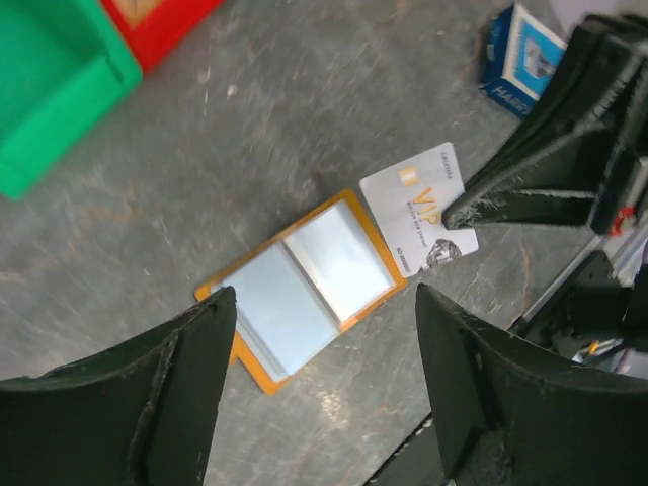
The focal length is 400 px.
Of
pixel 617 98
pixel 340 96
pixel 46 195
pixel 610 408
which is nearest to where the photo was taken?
pixel 610 408

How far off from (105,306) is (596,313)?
0.483 metres

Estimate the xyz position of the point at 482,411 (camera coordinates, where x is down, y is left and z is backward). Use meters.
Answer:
(0.037, -0.033, -0.086)

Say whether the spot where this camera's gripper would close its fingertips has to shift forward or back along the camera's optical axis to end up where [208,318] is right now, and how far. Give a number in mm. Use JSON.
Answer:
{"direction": "back", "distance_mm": 34}

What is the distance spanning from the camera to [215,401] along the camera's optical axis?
0.397 ft

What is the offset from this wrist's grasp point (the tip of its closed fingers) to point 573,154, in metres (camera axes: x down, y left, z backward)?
(-0.068, -0.132, -0.061)

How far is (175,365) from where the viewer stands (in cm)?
9.0

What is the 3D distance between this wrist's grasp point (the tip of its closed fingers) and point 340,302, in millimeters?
197

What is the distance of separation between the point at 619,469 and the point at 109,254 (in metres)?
0.306

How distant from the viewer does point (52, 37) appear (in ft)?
0.921

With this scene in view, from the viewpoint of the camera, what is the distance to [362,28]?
0.408 m

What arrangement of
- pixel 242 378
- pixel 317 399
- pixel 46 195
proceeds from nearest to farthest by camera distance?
1. pixel 46 195
2. pixel 242 378
3. pixel 317 399

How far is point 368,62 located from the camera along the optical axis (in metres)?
0.406

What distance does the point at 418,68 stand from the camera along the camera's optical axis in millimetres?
434

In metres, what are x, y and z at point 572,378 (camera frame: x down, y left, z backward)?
(0.022, -0.040, -0.065)

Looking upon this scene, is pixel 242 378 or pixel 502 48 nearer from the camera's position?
pixel 242 378

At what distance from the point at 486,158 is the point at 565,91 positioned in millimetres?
265

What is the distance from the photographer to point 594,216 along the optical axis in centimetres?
22.1

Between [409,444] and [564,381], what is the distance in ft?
1.154

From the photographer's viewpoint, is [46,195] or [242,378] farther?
[242,378]

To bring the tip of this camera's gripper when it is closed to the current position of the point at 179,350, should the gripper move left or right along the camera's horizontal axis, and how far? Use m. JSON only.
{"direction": "left", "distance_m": 0.033}

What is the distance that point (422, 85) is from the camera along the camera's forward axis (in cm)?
43.4

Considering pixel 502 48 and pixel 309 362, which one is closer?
pixel 309 362

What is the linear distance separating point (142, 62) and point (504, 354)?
298 mm

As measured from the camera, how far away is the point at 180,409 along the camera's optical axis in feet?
0.307

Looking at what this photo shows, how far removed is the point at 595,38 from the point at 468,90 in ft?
0.943

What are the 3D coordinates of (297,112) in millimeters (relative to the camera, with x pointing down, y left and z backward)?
(-120, 30, -364)
